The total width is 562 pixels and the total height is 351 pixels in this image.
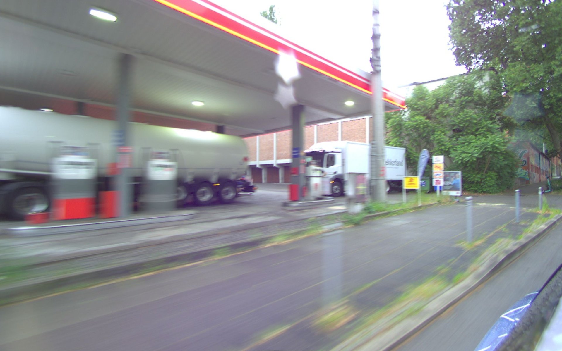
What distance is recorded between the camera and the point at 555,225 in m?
7.88

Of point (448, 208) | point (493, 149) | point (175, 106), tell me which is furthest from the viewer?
point (493, 149)

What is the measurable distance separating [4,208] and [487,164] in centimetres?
2605

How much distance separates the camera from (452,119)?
2292 centimetres

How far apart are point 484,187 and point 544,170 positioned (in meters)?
38.0

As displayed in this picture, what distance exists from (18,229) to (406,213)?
429 inches

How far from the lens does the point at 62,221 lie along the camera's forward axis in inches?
282

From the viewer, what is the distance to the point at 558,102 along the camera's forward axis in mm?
18654

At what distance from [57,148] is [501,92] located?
26.4 meters

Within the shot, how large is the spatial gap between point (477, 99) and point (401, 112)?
656 cm

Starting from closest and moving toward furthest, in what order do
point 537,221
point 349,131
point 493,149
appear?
point 537,221, point 493,149, point 349,131

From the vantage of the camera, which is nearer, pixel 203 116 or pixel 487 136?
pixel 203 116

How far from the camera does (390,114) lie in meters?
26.6

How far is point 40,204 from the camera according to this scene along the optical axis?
9.00 meters

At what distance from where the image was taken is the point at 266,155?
139 ft

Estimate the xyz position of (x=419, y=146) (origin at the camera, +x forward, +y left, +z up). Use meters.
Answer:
(28.52, -13.92, 2.48)

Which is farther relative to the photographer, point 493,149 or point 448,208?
point 493,149

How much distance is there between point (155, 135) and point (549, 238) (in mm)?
12469

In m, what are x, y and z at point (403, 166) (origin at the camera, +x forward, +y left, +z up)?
(23.38, -10.17, 0.46)

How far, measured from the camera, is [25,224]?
22.5ft

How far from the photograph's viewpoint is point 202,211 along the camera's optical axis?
431 inches

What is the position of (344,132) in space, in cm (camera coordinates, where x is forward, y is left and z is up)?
(3420, -788, 447)

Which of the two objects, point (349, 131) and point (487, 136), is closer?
point (487, 136)
